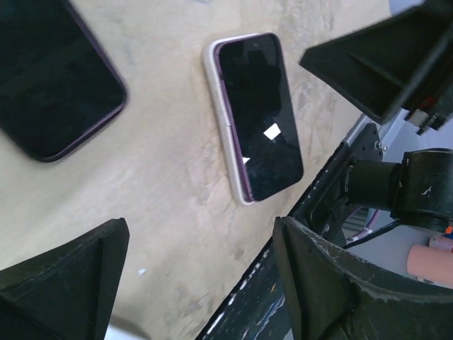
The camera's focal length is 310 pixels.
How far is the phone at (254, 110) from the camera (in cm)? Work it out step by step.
Actual size ≈ 15.1 cm
Opposite edges: (238, 36), (273, 194)
Size in pixels = √((273 − 238)² + (194 − 36)²) = 162 px
Depth = focal length × actual size ÷ size in pixels = 310 × 15.1 ÷ 162 = 28.9 cm
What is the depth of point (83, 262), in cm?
9.8
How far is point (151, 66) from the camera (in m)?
0.224
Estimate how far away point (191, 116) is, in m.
0.253
